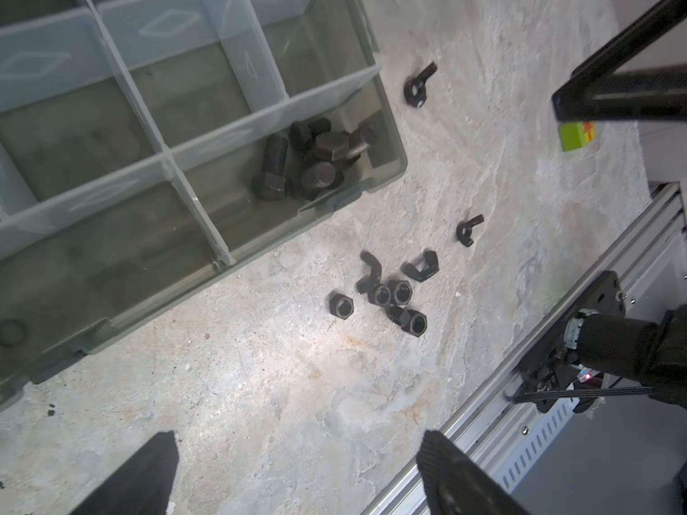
Prompt: What is the depth value of pixel (350, 222)? Measure in cm. Number only.
Response: 26.8

Prompt: What is the depth value of pixel (352, 290)? Measure in cm. Number only.
Response: 27.0

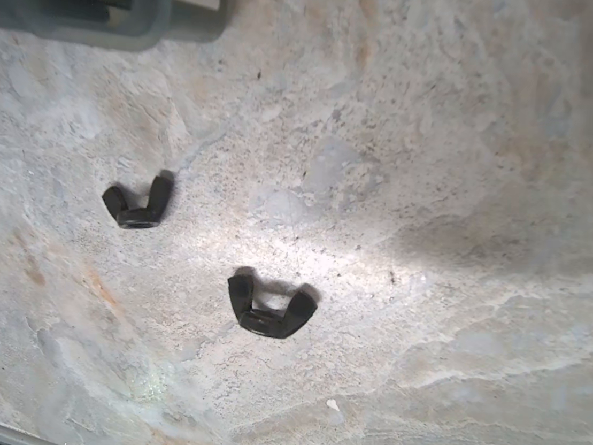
Prompt: What is the depth value of pixel (578, 48)? Measure in cm. Number only.
Response: 10.5

Prompt: What is the depth value of pixel (106, 124)? Measure in cm. Number only.
Response: 16.1

